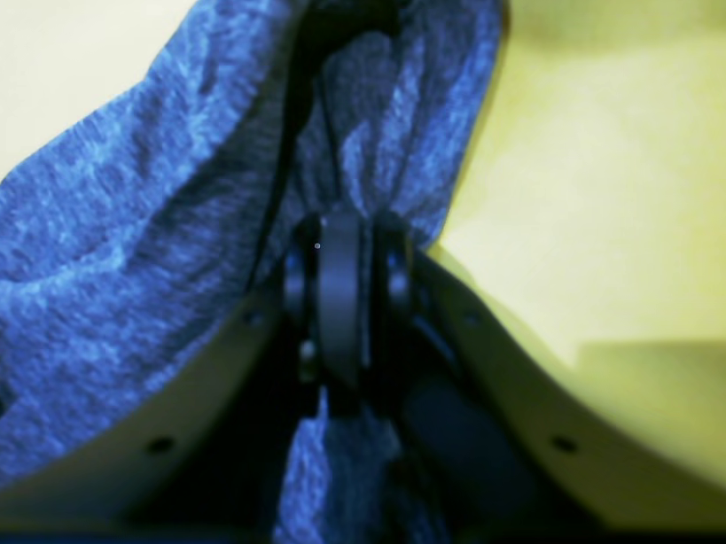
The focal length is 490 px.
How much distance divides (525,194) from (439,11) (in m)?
0.046

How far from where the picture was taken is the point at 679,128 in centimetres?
9.8

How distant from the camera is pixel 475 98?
0.110m

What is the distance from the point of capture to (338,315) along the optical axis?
0.095m

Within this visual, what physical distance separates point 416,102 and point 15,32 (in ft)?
0.470

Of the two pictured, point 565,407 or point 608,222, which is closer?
point 565,407

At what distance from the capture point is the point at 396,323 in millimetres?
95

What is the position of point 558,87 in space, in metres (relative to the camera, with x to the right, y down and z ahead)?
(0.044, -0.042, 0.107)

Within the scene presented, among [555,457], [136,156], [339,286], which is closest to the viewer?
[555,457]

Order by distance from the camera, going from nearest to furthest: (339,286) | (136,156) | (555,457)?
(555,457) → (339,286) → (136,156)

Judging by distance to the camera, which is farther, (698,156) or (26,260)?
(26,260)

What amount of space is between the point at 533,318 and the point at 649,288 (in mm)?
25

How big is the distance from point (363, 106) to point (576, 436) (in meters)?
0.086

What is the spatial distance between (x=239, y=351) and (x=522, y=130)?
0.078 meters

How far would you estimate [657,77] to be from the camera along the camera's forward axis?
0.099m

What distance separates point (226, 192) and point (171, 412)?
6.3 centimetres

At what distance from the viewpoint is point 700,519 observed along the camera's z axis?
48 mm

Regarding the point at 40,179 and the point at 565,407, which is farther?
the point at 40,179

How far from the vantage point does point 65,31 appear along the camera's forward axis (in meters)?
0.157

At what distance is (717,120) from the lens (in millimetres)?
96

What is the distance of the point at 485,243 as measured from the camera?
11.5 cm

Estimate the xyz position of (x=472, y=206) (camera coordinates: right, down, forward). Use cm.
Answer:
(2.6, -1.6, 11.4)

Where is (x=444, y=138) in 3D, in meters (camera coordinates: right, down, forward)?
(0.019, -0.031, 0.111)
